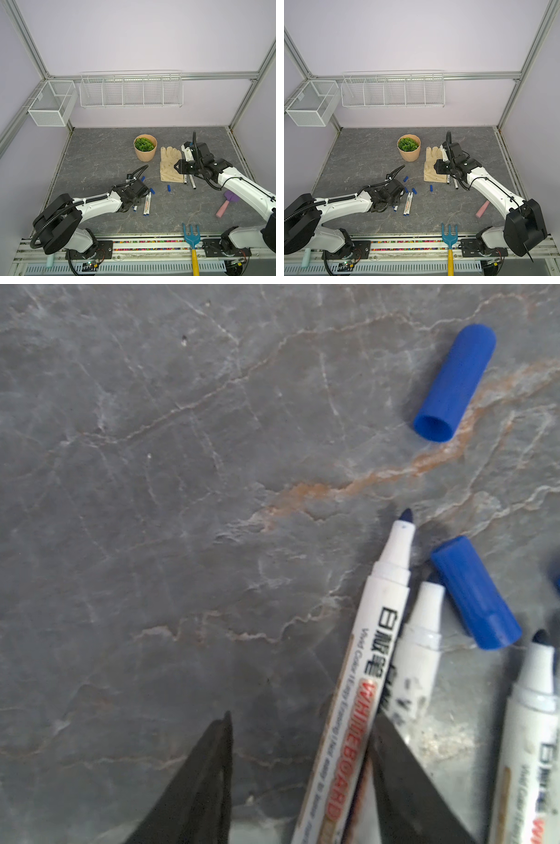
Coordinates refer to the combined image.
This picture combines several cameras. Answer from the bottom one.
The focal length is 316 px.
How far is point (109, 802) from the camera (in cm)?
10.6
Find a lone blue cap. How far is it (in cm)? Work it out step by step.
Position in the image: (455, 383)
Opposite edges: (437, 374), (475, 392)
Size in pixels = sqrt((475 - 437)**2 + (392 - 374)**2) = 42 px
Real size ~ 1.3 cm
Depth = focal length * real size / size in pixels = 316 * 1.3 / 42 = 9.8 cm
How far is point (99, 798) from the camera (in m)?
0.11
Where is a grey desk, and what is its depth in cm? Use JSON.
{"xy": [34, 526], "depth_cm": 10.7}
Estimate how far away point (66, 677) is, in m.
0.11
